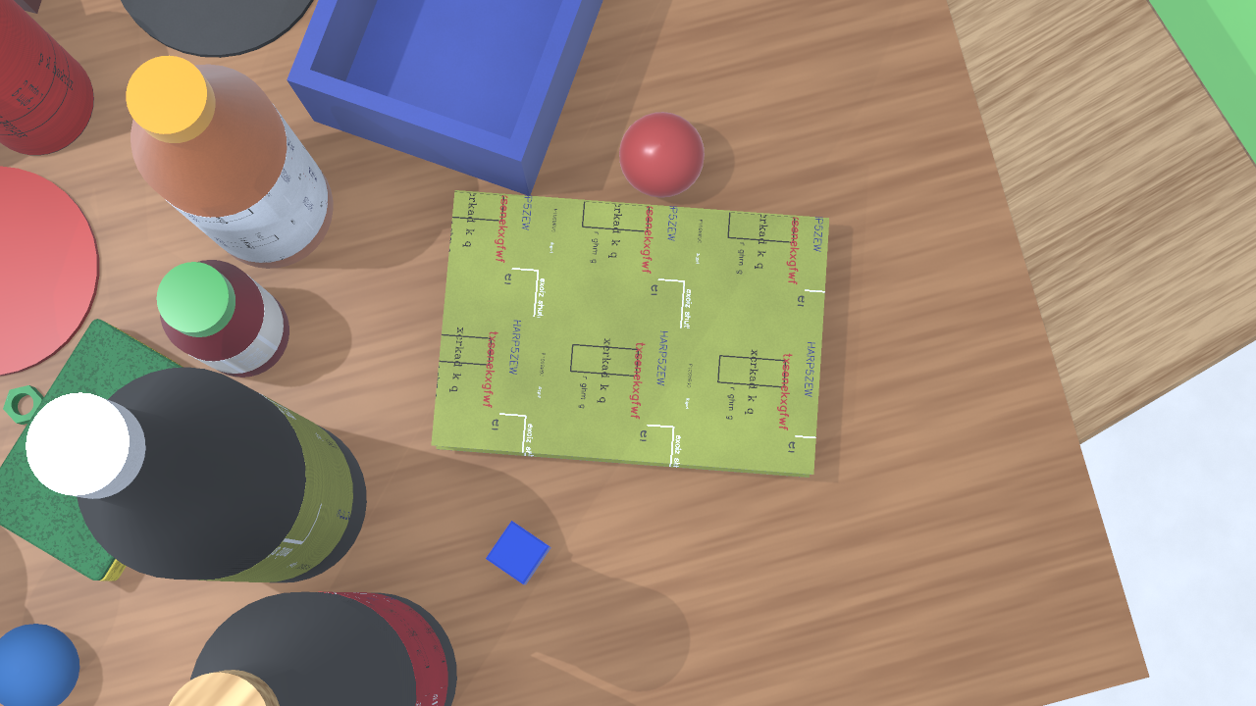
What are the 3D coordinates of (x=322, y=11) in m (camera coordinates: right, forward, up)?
(-0.136, 0.759, 0.152)

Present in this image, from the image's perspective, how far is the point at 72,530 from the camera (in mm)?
763

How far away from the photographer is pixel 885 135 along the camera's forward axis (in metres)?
0.818

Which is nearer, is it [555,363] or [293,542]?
[293,542]

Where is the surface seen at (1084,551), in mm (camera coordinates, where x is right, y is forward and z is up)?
(212, 790, -92)

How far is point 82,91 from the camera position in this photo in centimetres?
80.0

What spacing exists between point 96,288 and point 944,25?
0.425 meters

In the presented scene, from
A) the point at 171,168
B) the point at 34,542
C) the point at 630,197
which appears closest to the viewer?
the point at 171,168

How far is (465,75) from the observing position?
0.820 m

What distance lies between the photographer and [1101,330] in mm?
805

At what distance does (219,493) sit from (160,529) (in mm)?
22

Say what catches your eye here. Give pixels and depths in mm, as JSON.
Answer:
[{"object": "ball", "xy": [36, 666], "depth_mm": 746}, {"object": "book", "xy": [632, 333], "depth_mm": 784}]

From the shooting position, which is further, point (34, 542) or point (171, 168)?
point (34, 542)

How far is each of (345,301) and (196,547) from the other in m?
0.239

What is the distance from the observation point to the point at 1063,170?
2.678ft

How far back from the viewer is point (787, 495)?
2.605ft

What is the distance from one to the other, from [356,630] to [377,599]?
10.0 centimetres

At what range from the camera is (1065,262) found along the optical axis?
2.657ft
